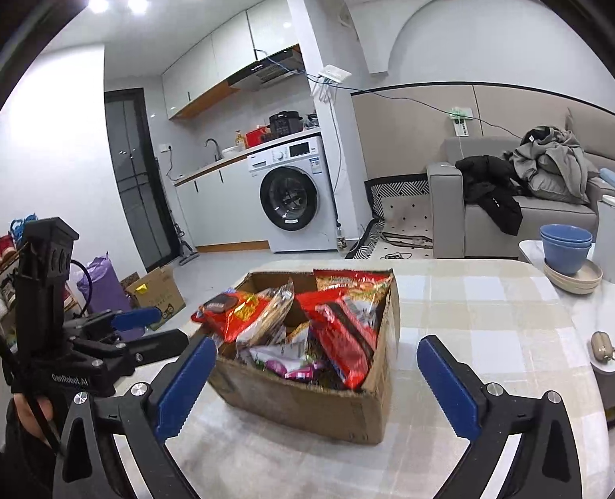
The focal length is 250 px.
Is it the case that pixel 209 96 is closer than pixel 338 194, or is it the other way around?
pixel 338 194

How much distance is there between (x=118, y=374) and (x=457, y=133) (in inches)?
95.37

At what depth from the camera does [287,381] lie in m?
0.160

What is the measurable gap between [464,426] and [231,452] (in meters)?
0.231

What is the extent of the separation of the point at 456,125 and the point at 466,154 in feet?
0.978

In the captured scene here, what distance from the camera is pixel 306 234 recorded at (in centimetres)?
212.1

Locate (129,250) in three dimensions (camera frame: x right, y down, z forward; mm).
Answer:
(-1323, -22, 1473)

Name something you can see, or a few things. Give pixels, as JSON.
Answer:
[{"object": "small case", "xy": [603, 347]}]

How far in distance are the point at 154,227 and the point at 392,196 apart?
2.694 m

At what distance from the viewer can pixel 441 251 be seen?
141.0 cm

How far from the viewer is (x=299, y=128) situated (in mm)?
2162

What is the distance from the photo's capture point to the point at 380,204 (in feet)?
7.800

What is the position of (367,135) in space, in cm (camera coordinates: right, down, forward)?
(56.5, -111.8, 214.1)

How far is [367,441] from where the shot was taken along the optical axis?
16.2 cm

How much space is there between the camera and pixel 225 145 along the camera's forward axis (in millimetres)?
2764

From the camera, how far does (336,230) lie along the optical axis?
1.994 m

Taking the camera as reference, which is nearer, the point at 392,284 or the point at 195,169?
the point at 392,284

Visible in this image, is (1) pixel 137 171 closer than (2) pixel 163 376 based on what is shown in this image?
No
